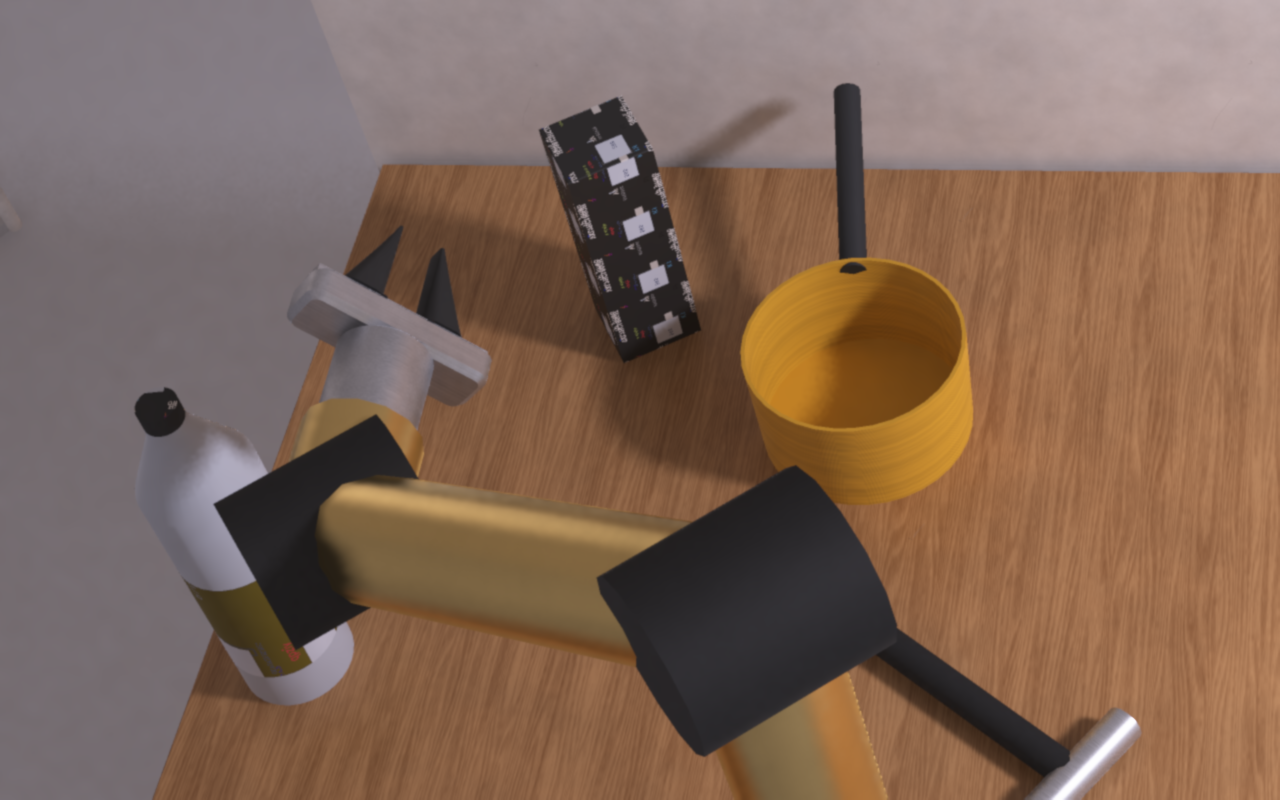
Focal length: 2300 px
(1) Not the pixel distance, the real one: how far is the hammer @ x=1015, y=729 from the bottle @ x=209, y=556, in m? A rough figure will do.
Solution: approximately 0.6 meters
(2) Work out whether the bottle @ x=209, y=556 or the pot @ x=860, y=358 is the more distant one.
Solution: the pot
(3) Judging from the image, how far is the pot @ x=860, y=358 from the box @ x=621, y=227, in m? A rough figure will do.
Solution: approximately 0.2 meters
